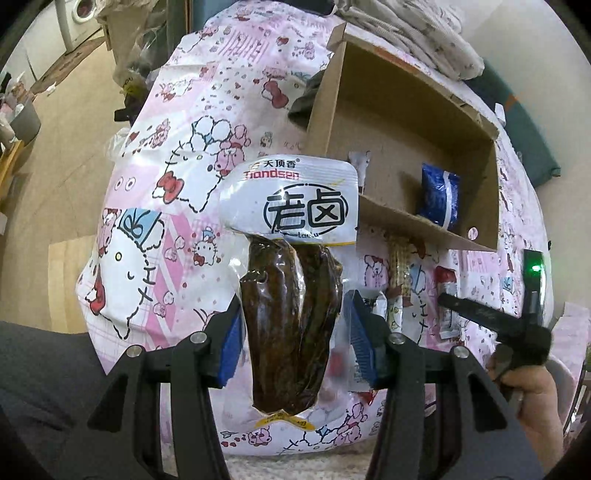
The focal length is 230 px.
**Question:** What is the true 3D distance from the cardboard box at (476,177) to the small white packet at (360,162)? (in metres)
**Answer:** approx. 0.212 m

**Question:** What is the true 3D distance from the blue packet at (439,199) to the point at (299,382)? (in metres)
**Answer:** approx. 0.293 m

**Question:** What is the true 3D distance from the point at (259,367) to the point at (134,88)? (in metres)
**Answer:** approx. 0.740 m

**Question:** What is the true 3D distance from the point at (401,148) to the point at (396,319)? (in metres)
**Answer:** approx. 0.246 m

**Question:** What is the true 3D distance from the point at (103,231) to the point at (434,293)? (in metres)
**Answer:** approx. 0.439 m

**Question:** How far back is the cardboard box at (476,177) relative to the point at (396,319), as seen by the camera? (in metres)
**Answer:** approx. 0.059 m

